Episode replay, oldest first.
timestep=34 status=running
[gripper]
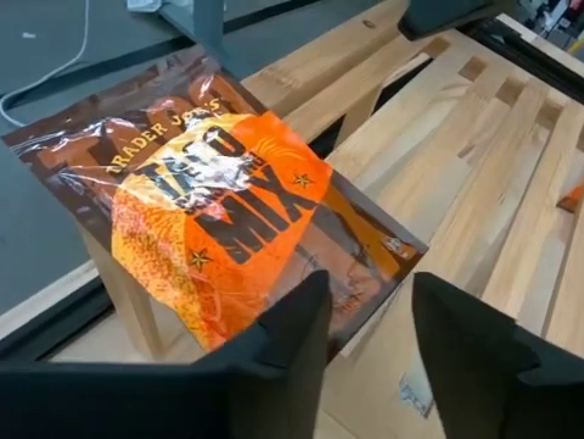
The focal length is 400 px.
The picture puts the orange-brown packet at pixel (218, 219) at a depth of 0.126 m.
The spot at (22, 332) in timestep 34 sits 0.246 m from the camera.
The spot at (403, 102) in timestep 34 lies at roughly 0.201 m from the camera.
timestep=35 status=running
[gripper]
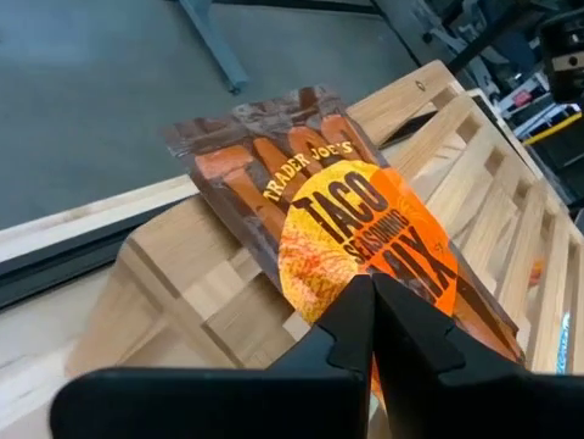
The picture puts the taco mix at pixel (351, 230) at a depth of 0.126 m.
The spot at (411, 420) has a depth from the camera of 0.065 m.
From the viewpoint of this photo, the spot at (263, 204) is 0.118 m away.
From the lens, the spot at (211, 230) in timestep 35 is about 0.121 m away.
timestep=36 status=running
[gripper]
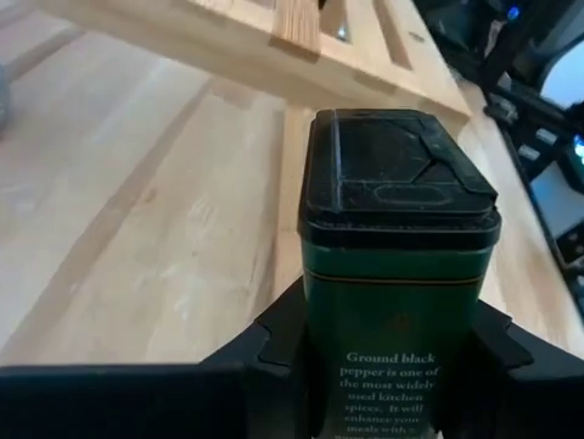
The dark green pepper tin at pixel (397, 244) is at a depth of 0.060 m.
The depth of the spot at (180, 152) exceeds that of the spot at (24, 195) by 0.075 m.
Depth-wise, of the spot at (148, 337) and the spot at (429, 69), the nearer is the spot at (429, 69).
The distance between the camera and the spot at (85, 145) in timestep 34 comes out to 0.141 m.
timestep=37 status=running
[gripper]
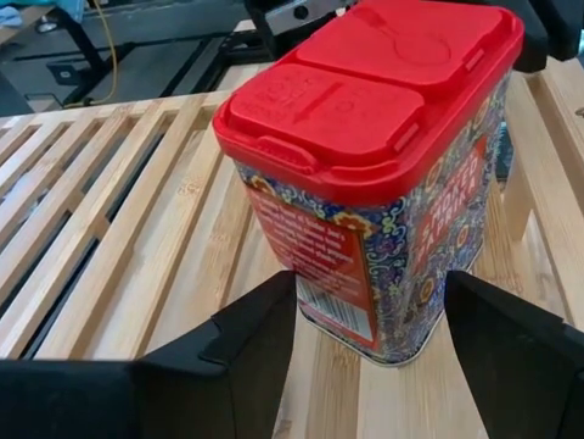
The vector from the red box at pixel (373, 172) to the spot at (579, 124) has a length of 0.158 m.
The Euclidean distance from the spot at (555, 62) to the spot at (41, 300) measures 0.290 m.
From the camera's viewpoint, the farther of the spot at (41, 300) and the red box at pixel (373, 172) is the spot at (41, 300).
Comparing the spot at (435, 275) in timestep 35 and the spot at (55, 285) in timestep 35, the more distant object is the spot at (55, 285) in timestep 35.
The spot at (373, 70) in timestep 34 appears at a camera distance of 0.213 m.
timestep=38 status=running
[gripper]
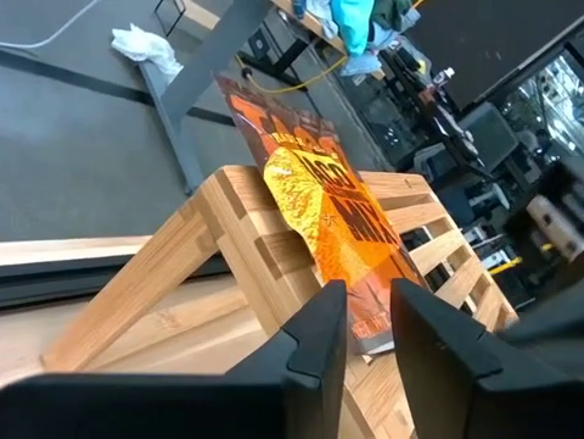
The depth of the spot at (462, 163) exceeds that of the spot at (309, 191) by 1.932 m.
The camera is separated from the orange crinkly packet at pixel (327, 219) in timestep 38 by 0.150 m.
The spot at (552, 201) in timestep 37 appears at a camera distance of 0.150 m.
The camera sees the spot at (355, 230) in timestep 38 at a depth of 0.161 m.
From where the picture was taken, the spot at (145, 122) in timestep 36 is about 0.336 m away.
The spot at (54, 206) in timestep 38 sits 1.168 m from the camera.
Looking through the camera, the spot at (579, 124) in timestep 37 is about 0.173 m away.
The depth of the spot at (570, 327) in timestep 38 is 0.138 m.
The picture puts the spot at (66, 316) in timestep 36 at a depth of 0.214 m.
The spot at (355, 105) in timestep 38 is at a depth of 3.644 m.
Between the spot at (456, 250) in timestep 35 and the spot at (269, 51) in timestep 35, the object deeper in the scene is the spot at (269, 51) in timestep 35.
